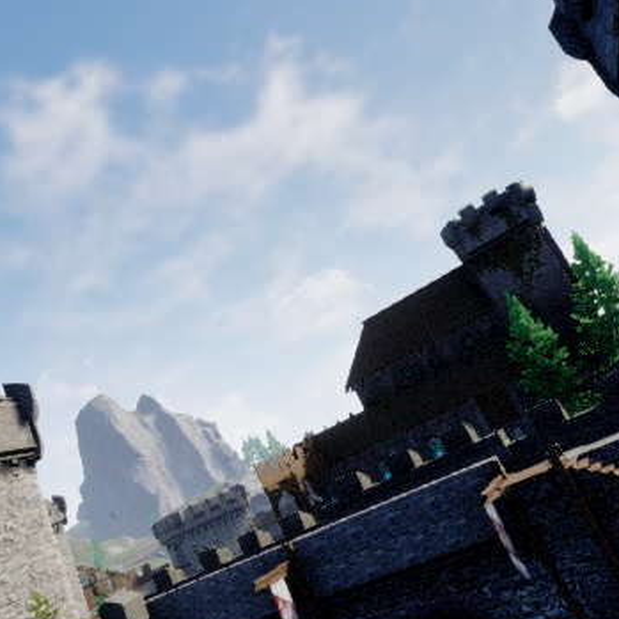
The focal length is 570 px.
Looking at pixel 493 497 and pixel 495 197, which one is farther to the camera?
pixel 495 197

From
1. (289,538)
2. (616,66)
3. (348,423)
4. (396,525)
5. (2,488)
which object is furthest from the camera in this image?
(348,423)

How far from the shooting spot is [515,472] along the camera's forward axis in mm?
23732

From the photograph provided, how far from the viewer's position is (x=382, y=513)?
2357 centimetres

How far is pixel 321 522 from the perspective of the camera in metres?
28.6

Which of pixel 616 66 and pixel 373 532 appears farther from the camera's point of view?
pixel 373 532

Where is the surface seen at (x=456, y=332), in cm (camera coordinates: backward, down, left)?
(-5082, 212, -1290)

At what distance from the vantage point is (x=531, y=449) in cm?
2500

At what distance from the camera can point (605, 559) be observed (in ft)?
61.9

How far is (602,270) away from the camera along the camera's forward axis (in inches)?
1603

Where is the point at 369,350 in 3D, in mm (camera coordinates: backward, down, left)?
(-55153, 4033, -5747)

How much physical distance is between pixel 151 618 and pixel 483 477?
18.4 m

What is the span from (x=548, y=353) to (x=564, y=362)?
3.91 feet

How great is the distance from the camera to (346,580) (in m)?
24.0

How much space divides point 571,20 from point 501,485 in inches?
639

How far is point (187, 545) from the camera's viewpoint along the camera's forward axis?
74.4 m

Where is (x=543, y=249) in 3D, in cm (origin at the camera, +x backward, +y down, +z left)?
(-4833, -490, -1929)

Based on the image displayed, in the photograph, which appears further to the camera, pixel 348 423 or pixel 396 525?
pixel 348 423

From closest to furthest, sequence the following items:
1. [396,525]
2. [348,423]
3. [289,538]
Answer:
[396,525]
[289,538]
[348,423]

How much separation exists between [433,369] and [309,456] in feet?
44.3

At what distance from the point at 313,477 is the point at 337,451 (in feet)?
12.0

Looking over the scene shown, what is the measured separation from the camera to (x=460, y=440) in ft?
87.3

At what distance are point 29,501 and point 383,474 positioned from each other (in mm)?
30767
